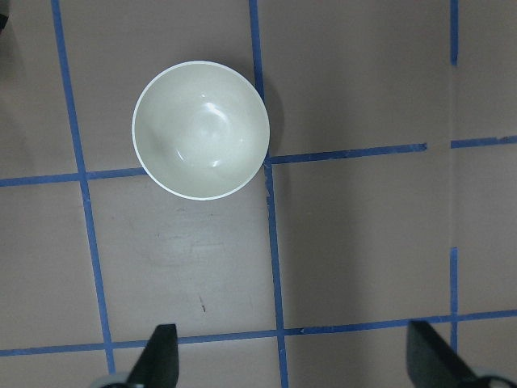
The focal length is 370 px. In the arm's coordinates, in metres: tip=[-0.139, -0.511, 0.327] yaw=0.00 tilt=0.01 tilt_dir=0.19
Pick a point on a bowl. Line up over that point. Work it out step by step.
Bowl: at (199, 128)
Going straight down, the gripper lands at: (269, 210)
Offset right in the picture ≈ -0.087 m
Offset up in the picture ≈ 0.107 m
Picture right, in the arm's axes = (cos(yaw), sin(yaw)) = (cos(0.00), sin(0.00)) = (1.000, 0.000)
Picture up, in the arm's axes = (-sin(yaw), cos(yaw)) = (0.000, 1.000)
Move = offset right · picture right + offset up · picture up = -0.087 · (1.000, 0.000) + 0.107 · (0.000, 1.000) = (-0.087, 0.107) m
New position = tip + move = (-0.139, -0.511) + (-0.087, 0.107) = (-0.226, -0.404) m
Length of the move = √((-0.087)² + 0.107²) = 0.138 m
Already lined up (within 0.02 m)? 0.138 ≥ 0.02, so no
